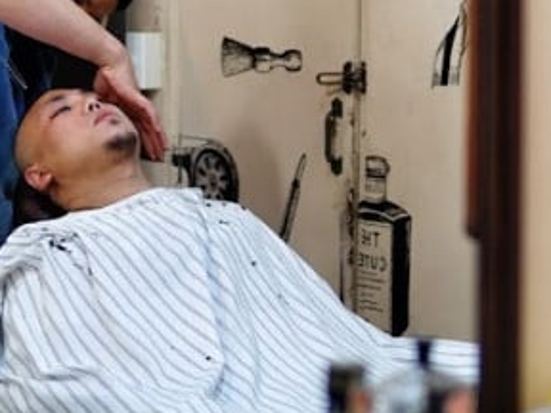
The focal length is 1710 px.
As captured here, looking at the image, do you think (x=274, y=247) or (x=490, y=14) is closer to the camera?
(x=490, y=14)

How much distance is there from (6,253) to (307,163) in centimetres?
55

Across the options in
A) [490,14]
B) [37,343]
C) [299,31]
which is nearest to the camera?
[490,14]

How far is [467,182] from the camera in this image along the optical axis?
157 cm

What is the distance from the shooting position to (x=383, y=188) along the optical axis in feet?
8.64

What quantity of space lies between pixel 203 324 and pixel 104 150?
1.60ft

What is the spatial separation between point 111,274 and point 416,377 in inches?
45.3

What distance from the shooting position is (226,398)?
229cm

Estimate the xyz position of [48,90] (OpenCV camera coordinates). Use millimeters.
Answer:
(-380, -194, 2885)

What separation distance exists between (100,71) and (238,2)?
0.33m

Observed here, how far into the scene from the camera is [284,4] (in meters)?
2.87

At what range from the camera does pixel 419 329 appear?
2.26 metres

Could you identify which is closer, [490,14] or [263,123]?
[490,14]

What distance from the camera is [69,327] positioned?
241cm

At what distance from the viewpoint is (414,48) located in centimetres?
262

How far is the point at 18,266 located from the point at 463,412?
1.24 meters

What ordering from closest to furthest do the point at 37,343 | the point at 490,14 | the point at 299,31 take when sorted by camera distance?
the point at 490,14
the point at 37,343
the point at 299,31

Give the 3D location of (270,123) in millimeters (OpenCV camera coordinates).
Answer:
(-8, -143, 2940)

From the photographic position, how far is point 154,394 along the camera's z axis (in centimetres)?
223

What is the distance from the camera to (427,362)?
153cm

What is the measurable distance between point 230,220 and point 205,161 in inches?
13.3

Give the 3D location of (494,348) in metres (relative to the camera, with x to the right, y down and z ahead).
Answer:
(0.20, 0.13, 1.55)

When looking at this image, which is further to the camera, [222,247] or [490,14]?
[222,247]
